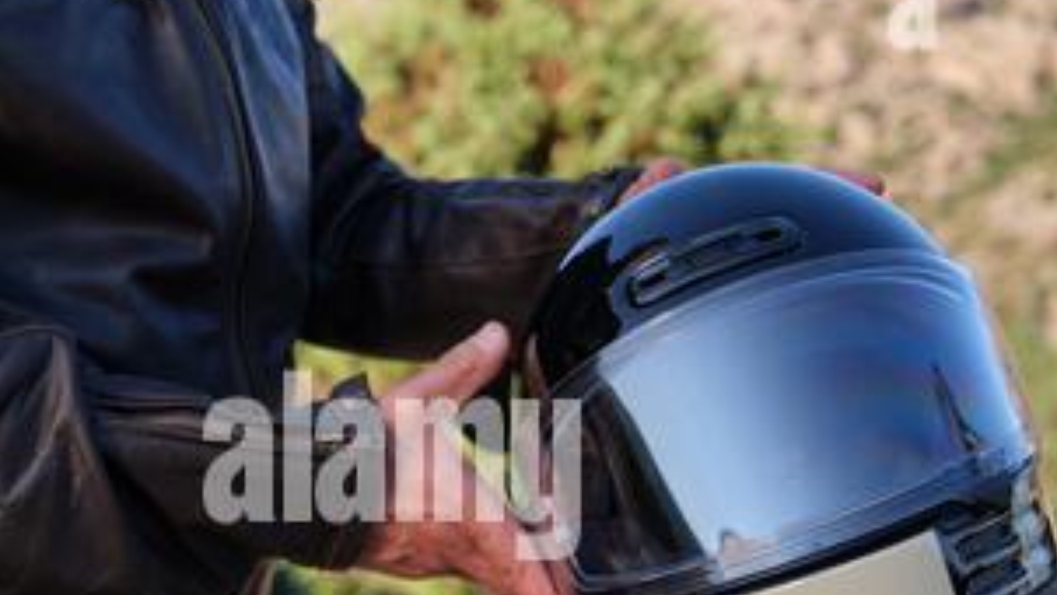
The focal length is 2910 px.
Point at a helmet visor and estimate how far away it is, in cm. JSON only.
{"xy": [785, 421], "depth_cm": 139.3}
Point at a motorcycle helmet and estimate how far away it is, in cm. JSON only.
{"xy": [789, 453], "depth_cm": 139.2}
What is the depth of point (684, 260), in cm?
145.2
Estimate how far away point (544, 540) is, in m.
1.466
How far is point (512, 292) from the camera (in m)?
1.790
